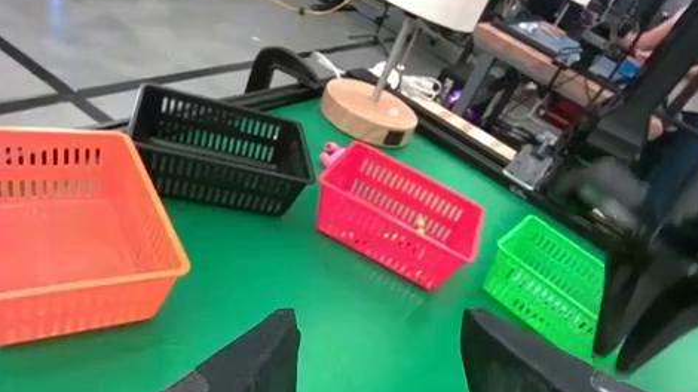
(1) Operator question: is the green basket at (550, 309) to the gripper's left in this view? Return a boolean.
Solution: False
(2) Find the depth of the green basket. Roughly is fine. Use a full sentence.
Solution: From where the picture was taken, the green basket is about 0.45 meters away.
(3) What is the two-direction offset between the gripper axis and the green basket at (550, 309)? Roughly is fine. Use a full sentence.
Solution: To line the gripper up with the green basket at (550, 309) in its own frame, it should move 0.19 meters to the right and 0.15 meters down.
